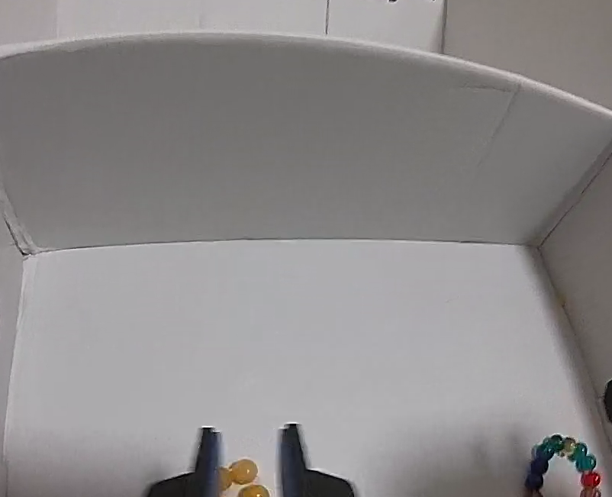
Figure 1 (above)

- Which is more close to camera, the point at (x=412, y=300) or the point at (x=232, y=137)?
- The point at (x=232, y=137) is closer.
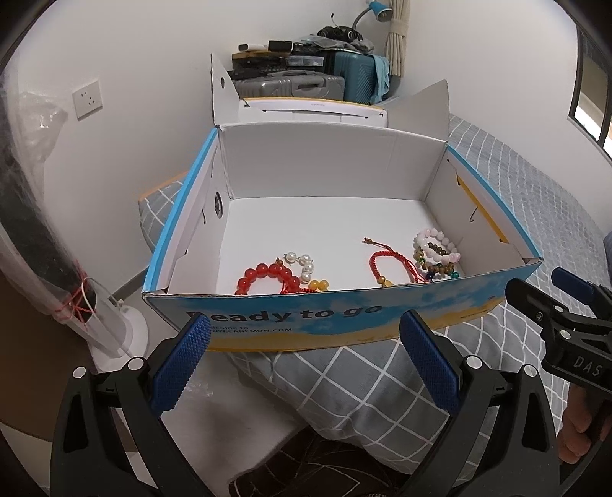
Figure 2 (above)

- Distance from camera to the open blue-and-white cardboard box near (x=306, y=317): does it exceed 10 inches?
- no
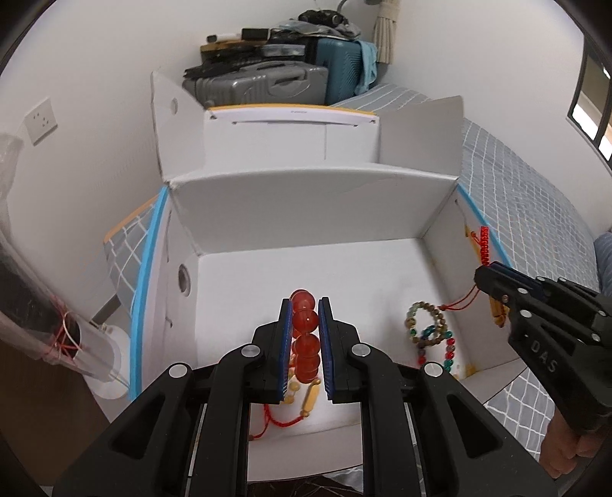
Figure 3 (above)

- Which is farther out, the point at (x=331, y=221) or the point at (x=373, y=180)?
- The more distant is the point at (x=331, y=221).
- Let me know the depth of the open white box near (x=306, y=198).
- Looks like 9.4 inches.
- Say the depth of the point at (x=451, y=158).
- Around 9.9 inches.
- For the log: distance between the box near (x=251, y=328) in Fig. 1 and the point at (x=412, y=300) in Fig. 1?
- Best guess: 3.6 inches.
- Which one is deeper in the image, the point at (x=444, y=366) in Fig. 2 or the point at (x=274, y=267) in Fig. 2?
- The point at (x=274, y=267) in Fig. 2 is further.
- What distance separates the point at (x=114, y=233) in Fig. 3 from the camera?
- Approximately 13.0 inches.
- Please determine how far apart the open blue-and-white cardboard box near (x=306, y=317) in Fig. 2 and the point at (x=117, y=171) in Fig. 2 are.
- 30.9 inches or so.
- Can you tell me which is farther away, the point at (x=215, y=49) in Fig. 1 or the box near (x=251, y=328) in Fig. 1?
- My answer is the box near (x=251, y=328) in Fig. 1.
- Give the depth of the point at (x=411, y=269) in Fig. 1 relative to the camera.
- Roughly 10.5 inches.
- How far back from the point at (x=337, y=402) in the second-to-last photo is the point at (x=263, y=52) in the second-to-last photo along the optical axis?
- It's 15.5 inches deeper.
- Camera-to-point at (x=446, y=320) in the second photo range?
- The point at (x=446, y=320) in the second photo sits about 7.8 inches away.
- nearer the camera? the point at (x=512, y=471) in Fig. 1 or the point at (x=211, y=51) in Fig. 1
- The point at (x=211, y=51) in Fig. 1 is nearer the lens.
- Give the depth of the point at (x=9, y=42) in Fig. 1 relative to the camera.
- Its depth is about 7.8 inches.
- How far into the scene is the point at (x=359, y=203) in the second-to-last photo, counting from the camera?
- It's 13.8 inches away.
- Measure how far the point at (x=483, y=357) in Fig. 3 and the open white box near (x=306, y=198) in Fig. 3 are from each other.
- I get 11.4 inches.
